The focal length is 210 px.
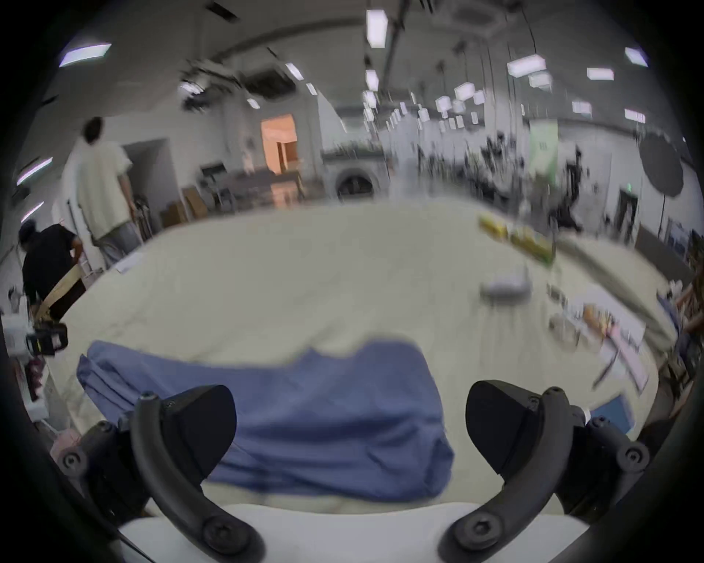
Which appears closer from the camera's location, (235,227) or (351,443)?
(351,443)

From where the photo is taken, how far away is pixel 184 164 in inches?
143.90

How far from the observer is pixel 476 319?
0.941 ft

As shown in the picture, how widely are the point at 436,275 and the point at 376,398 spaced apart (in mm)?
274

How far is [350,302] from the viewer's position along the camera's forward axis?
34.4cm

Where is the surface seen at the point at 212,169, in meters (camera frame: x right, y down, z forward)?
(-3.874, -3.124, 4.362)

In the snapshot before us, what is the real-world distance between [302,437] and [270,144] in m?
7.57

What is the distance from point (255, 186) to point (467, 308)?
200.2cm

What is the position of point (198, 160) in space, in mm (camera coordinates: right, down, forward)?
(-4266, -3371, 4097)

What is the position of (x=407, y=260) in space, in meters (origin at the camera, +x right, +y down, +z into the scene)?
(0.122, -0.048, 0.447)

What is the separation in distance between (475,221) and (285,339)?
2.447 feet

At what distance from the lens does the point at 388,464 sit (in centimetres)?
14.2

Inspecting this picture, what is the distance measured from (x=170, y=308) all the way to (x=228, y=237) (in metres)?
0.40

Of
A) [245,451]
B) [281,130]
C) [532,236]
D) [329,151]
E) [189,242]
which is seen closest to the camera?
[245,451]

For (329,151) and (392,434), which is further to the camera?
(329,151)

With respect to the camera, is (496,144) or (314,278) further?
(496,144)

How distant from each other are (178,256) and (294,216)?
491 millimetres

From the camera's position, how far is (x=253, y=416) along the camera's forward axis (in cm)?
18.5

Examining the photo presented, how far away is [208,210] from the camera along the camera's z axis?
4733 mm

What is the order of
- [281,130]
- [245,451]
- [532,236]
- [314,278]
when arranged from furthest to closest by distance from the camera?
[281,130] → [532,236] → [314,278] → [245,451]

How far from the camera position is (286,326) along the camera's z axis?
0.31 m

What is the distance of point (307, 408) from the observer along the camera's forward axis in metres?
0.20

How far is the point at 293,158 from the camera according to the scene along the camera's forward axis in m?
5.79
